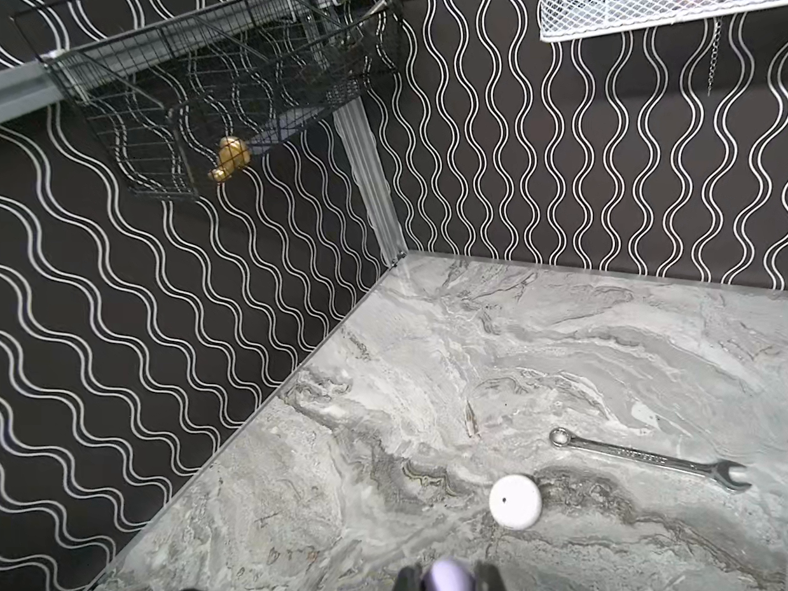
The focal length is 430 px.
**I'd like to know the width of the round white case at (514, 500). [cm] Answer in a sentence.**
The estimated width of the round white case at (514, 500) is 4.9 cm.

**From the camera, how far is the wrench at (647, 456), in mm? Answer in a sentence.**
Looking through the camera, the wrench at (647, 456) is about 414 mm away.

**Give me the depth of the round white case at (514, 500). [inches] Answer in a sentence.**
The round white case at (514, 500) is at a depth of 15.6 in.

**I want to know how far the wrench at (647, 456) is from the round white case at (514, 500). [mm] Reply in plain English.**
Straight-line distance, the wrench at (647, 456) to the round white case at (514, 500): 139 mm.

